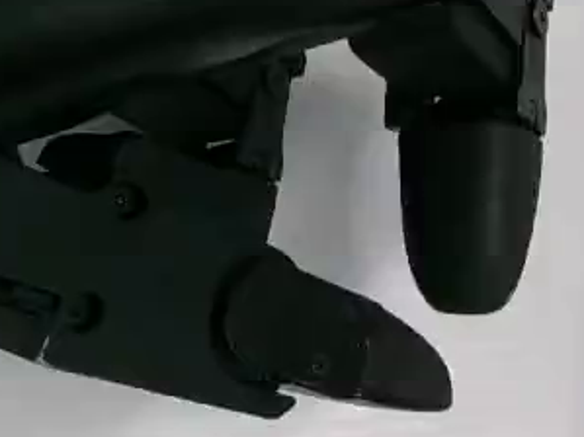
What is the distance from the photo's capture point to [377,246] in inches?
7.76

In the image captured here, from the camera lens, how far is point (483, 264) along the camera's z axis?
0.127 m

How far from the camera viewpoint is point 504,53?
0.121 meters

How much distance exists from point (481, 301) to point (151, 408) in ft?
0.282

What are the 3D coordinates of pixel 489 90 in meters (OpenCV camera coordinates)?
(0.032, -0.021, 0.123)

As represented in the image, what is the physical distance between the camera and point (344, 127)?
0.197 m

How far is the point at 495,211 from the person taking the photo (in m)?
0.125

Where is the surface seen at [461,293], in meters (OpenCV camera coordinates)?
(0.029, 0.013, 0.129)

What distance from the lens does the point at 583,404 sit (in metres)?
0.210

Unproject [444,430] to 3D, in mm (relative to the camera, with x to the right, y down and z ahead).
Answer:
(40, 56, 199)

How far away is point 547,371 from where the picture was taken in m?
0.208

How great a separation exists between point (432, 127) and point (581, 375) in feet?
0.388

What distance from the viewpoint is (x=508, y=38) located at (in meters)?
0.119

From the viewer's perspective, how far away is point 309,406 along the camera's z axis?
0.190 metres
